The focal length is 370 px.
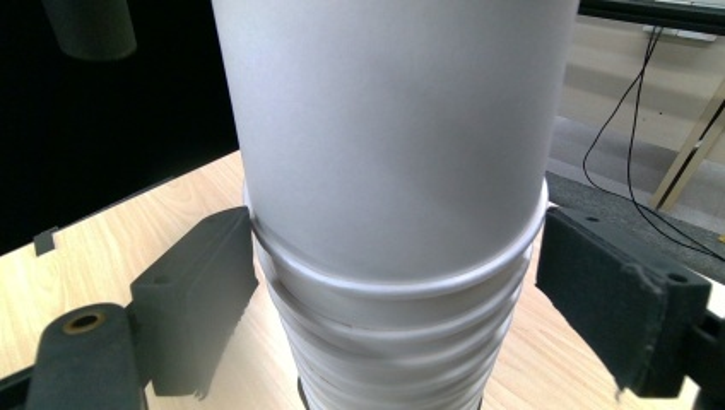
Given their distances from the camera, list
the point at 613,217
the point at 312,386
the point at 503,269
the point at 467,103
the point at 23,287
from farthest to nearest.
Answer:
1. the point at 613,217
2. the point at 23,287
3. the point at 312,386
4. the point at 503,269
5. the point at 467,103

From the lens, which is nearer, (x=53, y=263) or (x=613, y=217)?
(x=53, y=263)

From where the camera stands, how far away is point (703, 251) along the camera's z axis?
3.907 ft

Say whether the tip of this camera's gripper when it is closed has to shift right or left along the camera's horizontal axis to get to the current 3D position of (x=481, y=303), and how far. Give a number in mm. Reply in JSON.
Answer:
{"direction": "right", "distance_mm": 19}

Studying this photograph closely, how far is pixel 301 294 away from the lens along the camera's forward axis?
86 mm

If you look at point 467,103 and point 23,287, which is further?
point 23,287

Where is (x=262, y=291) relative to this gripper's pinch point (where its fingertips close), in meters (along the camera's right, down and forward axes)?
(-0.118, 0.089, 0.295)

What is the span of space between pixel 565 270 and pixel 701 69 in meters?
1.382

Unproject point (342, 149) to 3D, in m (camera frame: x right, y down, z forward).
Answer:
(-0.003, -0.009, 0.062)

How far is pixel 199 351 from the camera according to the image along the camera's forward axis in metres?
0.070

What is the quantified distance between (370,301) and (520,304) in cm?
34.3

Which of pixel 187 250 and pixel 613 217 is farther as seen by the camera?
pixel 613 217

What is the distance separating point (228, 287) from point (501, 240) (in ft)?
0.196

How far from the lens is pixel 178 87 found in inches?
35.92

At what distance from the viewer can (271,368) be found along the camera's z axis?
342mm

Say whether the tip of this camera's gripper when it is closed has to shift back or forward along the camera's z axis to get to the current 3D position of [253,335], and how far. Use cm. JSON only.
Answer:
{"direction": "forward", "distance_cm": 25.6}

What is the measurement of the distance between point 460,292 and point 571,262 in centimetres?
2.8

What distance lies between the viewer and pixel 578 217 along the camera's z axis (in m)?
0.088

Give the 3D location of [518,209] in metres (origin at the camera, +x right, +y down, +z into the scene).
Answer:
(0.032, 0.001, 0.077)

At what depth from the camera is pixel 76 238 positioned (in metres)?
0.494

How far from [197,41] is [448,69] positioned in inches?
40.04

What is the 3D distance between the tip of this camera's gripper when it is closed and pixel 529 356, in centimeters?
29.3

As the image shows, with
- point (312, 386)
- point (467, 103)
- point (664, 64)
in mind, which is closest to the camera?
point (467, 103)

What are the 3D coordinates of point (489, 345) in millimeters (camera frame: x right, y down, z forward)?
(36, 40, 104)

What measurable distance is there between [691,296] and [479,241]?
0.036 metres

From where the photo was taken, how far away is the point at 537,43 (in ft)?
0.190

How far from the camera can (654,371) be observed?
0.223 feet
